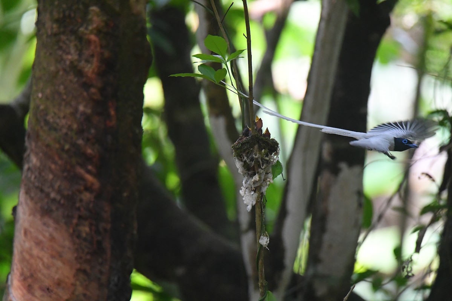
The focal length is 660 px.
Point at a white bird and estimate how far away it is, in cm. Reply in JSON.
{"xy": [377, 133], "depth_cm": 115.8}
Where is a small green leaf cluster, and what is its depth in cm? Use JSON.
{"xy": [214, 58], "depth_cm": 109.3}
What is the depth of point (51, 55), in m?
1.449
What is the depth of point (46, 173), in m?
1.457
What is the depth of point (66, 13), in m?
1.424
